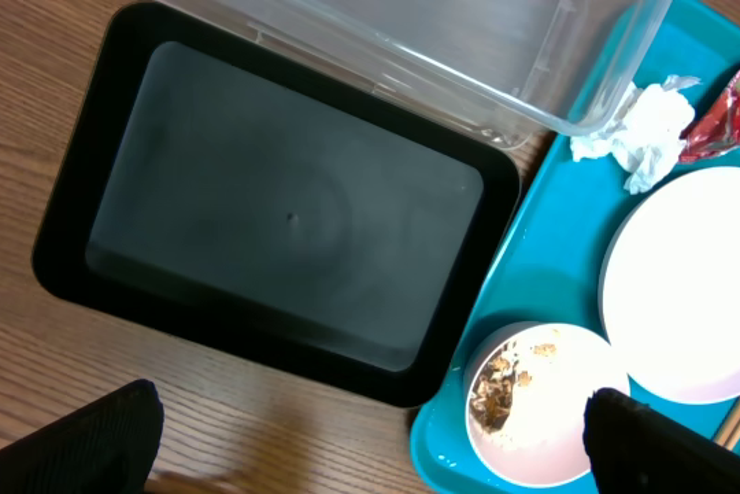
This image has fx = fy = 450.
The lateral correction needed for the tissue located at (637, 137) is to the right.
The sideways correction needed to align the end effector with the round white plate located at (707, 280) is 26.9 cm to the right.
For the arm to point straight at the tissue located at (637, 137), its up/down shift in the gripper's own frame is 0.5 cm up.
Only counting the approach direction, the tissue located at (637, 137) is forward of the fingertip plane by 24.6 cm.
